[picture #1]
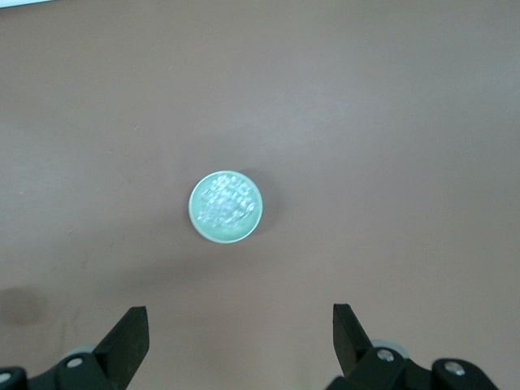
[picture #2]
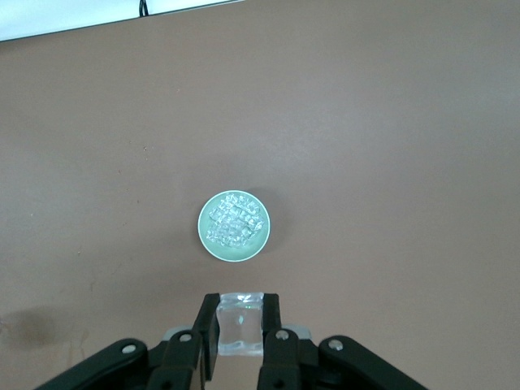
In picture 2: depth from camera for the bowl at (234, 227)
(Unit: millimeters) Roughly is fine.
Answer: About 610 millimetres from the camera.
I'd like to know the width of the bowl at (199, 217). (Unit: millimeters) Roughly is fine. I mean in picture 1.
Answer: I'd estimate 137 millimetres.
